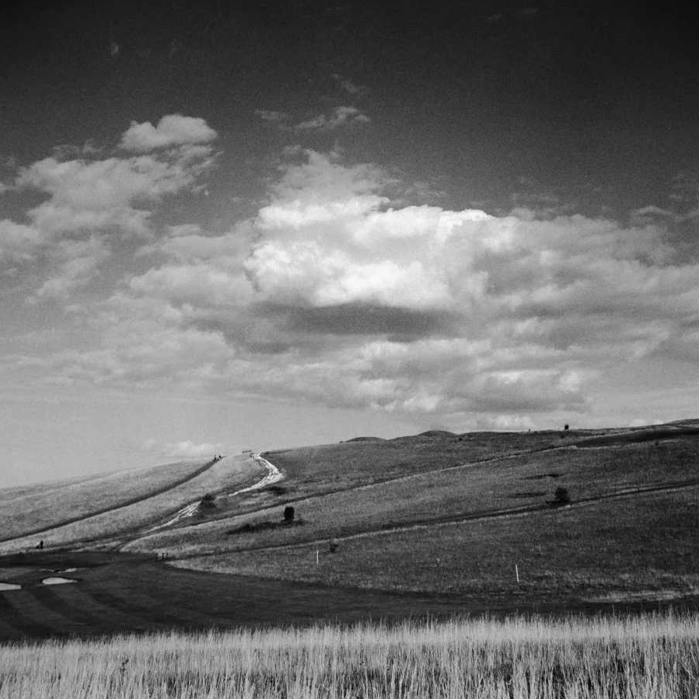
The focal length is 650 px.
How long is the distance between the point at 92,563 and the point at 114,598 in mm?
27785

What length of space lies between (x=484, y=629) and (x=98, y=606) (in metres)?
26.3

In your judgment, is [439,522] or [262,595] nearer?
[262,595]

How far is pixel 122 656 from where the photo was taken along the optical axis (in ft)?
62.7

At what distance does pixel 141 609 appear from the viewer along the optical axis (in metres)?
37.6

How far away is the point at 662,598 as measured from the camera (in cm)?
3546

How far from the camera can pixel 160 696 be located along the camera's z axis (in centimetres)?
1276

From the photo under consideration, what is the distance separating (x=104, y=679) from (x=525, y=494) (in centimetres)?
7069

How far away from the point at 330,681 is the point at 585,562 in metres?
37.9

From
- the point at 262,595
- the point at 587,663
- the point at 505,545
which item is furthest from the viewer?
the point at 505,545

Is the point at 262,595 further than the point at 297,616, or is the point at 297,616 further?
the point at 262,595

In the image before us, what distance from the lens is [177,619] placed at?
33678 mm

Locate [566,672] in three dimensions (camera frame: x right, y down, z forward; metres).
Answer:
(4.99, 7.46, 14.92)

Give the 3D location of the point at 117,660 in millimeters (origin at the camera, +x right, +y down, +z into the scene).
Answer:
(-6387, 8586, 17593)

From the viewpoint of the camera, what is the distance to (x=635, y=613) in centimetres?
2901

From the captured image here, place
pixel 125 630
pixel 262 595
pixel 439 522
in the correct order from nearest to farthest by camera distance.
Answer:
1. pixel 125 630
2. pixel 262 595
3. pixel 439 522

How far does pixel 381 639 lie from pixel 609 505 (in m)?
52.5

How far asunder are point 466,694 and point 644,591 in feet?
104

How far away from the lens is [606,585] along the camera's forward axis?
41367mm

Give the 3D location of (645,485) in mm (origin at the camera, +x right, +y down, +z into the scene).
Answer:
(33903, 15668, 74737)

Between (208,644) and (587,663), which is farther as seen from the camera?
(208,644)

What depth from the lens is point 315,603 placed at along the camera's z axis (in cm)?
3798

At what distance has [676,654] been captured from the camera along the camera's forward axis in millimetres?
15835
